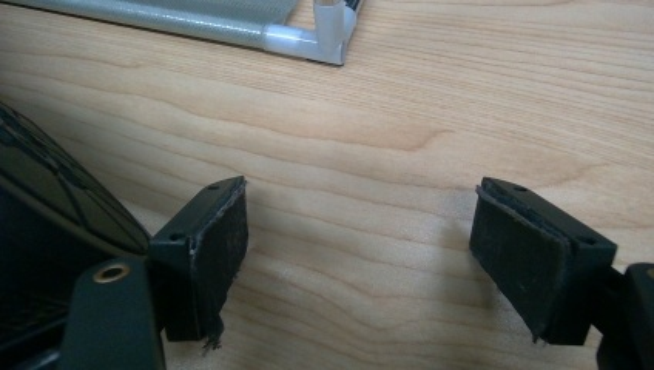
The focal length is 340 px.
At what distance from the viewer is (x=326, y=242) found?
112 mm

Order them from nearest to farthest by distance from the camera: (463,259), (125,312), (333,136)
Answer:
(125,312)
(463,259)
(333,136)

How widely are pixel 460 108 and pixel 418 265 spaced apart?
6.8 centimetres

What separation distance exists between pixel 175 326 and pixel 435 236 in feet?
0.27

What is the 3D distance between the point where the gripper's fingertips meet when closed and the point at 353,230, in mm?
9

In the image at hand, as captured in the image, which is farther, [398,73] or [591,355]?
[398,73]

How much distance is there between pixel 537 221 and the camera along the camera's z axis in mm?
70

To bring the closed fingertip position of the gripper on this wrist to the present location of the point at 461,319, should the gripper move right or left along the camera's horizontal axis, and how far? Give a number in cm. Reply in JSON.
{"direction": "right", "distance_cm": 3.2}

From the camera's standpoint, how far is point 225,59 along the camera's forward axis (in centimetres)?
15.4

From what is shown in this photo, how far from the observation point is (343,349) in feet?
0.32

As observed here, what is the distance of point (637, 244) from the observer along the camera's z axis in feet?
0.35

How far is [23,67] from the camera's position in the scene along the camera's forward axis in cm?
15.7

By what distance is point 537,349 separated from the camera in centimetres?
9.5

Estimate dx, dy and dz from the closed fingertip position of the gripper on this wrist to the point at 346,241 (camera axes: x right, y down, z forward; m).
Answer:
(-0.002, 0.012, 0.000)

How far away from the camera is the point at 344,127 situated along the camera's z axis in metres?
0.13

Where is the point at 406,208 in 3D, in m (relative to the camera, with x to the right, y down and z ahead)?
(0.028, 0.008, 0.117)

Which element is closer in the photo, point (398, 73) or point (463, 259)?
point (463, 259)

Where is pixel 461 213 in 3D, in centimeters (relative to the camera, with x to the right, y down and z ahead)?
(4.7, 1.0, 11.5)

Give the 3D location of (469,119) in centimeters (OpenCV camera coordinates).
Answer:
(5.7, -2.6, 13.3)

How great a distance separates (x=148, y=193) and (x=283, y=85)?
0.07 meters

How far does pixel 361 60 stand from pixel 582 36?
10.3cm

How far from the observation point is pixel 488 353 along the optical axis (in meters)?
0.10

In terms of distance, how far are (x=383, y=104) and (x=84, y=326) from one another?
120 millimetres

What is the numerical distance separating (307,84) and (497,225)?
0.317 ft

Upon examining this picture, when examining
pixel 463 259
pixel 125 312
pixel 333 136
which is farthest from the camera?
pixel 333 136

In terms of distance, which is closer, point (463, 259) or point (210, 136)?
point (463, 259)

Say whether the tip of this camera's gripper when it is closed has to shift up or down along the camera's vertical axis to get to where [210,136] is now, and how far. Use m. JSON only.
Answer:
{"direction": "up", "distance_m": 0.026}
